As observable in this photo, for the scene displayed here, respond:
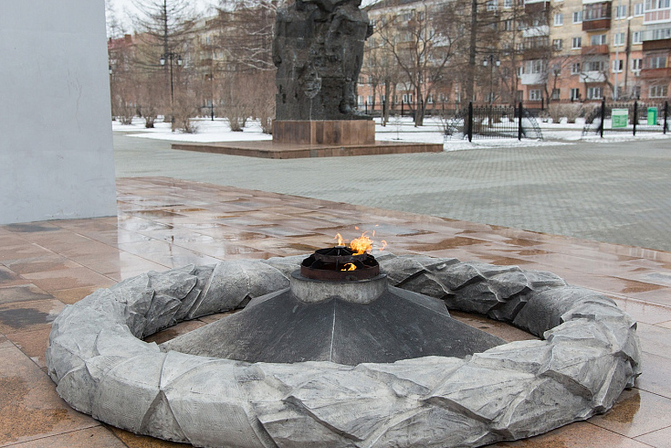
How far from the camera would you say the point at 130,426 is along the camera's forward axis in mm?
2959

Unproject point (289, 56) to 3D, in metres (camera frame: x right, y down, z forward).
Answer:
(-1.35, -4.96, 22.96)

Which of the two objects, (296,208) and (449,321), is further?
(296,208)

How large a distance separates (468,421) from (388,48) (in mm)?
53267

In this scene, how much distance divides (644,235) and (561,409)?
557 cm

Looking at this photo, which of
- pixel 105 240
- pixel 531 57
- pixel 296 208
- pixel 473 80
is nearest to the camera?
pixel 105 240

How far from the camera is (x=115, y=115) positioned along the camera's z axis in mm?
50548

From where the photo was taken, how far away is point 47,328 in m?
4.39

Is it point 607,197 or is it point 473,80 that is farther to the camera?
point 473,80

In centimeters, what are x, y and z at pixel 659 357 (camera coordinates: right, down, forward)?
(162, 66, 388)

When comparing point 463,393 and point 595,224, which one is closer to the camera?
point 463,393

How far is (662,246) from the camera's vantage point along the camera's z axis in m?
7.39

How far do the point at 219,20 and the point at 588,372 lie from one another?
44.6m

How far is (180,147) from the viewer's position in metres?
25.1

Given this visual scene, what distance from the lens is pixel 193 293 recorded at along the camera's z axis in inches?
181

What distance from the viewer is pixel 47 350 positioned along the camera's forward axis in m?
3.58

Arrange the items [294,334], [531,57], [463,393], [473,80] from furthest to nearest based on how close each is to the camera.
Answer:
[531,57] > [473,80] > [294,334] > [463,393]

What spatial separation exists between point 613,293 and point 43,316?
3.73 m

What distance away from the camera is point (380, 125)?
41.9m

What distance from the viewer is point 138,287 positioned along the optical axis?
433 cm

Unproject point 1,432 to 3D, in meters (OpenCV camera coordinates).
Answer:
(-1.30, 0.81, 2.97)

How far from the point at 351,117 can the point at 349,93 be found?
72 centimetres

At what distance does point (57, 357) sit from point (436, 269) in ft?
7.63
